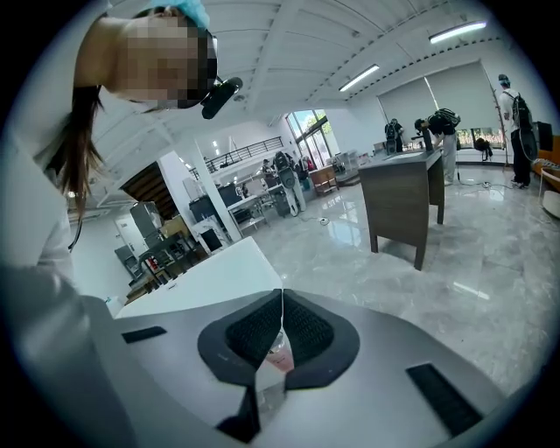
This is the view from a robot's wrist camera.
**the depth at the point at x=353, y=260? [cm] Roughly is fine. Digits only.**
110

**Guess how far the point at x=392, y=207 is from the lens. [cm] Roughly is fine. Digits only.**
73

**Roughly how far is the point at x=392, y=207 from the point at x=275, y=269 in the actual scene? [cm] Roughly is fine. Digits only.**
128

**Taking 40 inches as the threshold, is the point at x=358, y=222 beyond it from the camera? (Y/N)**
Y.

